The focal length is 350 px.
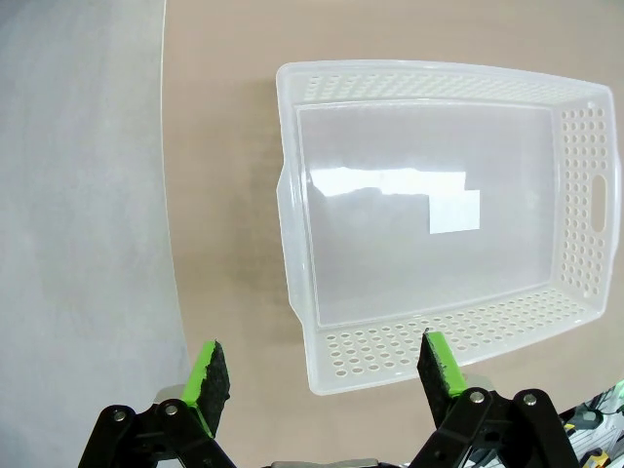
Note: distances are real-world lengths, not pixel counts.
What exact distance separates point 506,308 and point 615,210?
140 millimetres

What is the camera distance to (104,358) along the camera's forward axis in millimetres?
1140

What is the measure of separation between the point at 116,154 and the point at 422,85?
1.05 m

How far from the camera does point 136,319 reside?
44.16 inches

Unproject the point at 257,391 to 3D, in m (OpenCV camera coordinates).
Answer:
(-0.050, 0.142, 0.306)

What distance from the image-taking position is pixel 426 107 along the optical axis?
0.27m

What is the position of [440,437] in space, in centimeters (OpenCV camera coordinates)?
(3.5, 5.4, 8.0)

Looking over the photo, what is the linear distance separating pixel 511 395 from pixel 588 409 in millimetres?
531

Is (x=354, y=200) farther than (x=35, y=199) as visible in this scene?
No

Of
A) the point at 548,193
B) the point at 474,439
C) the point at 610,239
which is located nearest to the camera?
the point at 474,439

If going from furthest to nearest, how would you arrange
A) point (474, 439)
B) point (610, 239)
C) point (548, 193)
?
point (548, 193), point (610, 239), point (474, 439)

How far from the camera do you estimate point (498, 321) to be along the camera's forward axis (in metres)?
0.27

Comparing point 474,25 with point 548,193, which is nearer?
point 474,25

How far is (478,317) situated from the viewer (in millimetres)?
288

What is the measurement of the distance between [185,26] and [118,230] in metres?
0.99

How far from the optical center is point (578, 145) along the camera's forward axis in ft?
0.84

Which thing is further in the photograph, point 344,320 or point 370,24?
point 344,320

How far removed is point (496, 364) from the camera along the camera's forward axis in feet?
1.09

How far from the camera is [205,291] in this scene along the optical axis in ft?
0.92

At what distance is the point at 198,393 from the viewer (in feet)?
0.36

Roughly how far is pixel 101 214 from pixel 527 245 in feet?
3.82

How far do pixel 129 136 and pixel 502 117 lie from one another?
105.8 cm

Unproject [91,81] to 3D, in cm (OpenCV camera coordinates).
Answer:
(-72.8, -52.0, 92.8)
